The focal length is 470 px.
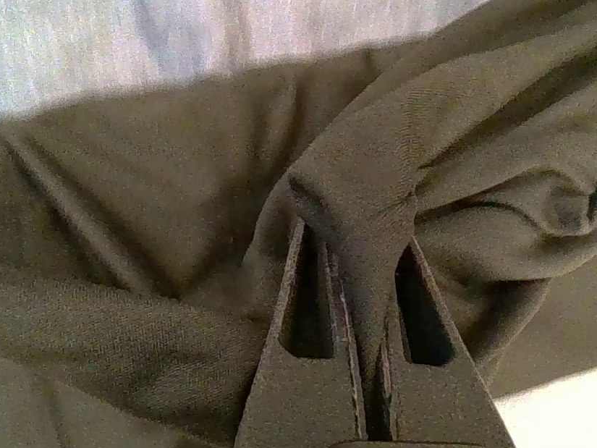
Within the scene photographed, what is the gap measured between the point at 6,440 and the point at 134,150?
0.327 ft

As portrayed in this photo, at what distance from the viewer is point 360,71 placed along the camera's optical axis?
175 mm

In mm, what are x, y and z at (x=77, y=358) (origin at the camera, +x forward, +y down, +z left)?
(131, 38, 62)

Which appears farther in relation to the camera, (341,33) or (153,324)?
(341,33)

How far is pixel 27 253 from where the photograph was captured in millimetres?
148

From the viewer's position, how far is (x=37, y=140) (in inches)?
5.85

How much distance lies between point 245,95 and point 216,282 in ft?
0.213

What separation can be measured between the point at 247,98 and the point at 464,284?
0.102 metres

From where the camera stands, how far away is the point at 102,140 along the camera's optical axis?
0.503ft

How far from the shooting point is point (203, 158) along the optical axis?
0.519 feet

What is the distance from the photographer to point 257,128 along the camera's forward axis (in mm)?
164

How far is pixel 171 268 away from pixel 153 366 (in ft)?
0.108

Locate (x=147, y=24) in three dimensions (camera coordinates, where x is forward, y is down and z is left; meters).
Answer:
(0.160, -0.067, 0.051)

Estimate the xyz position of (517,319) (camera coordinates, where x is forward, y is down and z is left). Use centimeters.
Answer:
(16.8, 3.5, -7.9)

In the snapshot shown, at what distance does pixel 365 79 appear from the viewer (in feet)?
0.576

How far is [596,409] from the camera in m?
0.214

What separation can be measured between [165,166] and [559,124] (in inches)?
5.48

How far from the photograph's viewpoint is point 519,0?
17.5 cm

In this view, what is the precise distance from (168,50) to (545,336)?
0.180 m
